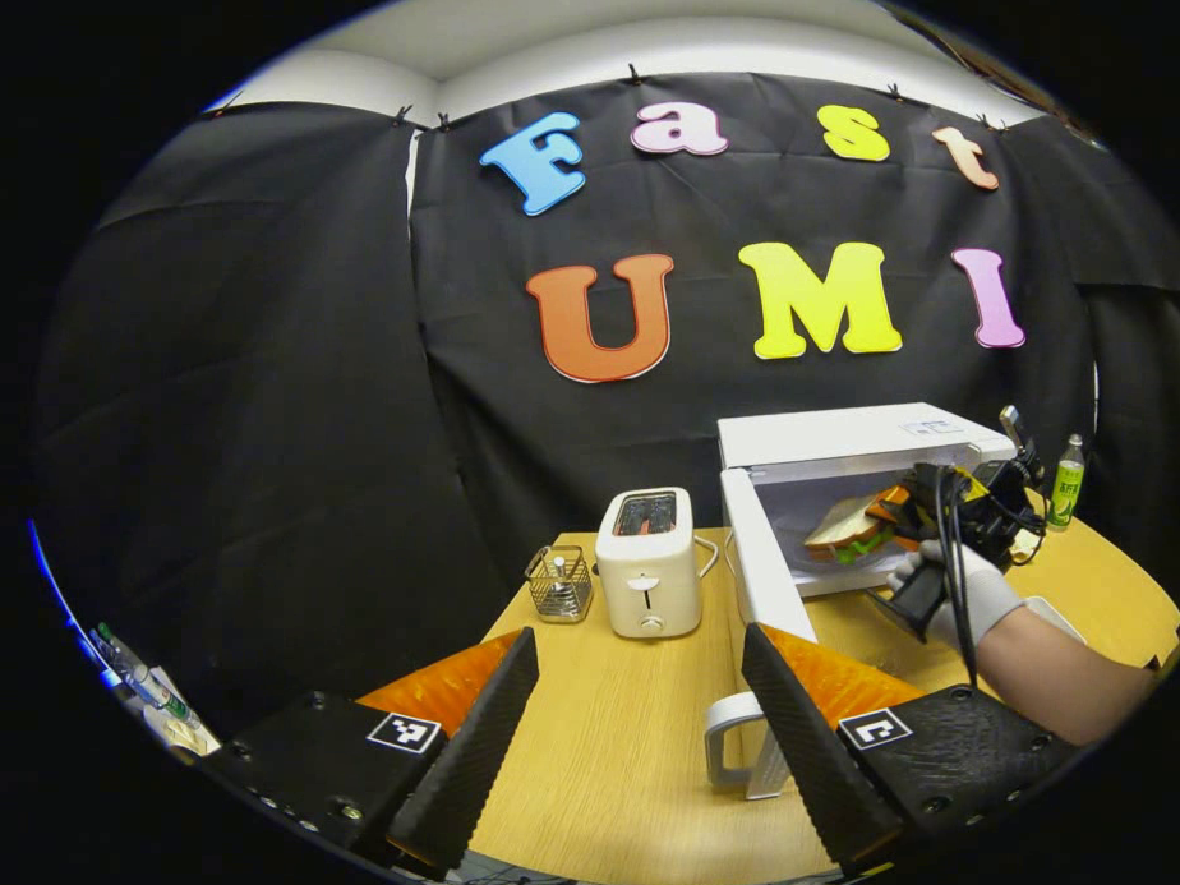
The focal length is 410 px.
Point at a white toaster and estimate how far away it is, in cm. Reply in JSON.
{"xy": [642, 542], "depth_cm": 47.1}
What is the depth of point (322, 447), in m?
0.551
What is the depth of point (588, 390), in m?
0.831
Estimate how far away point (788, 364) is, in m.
0.819
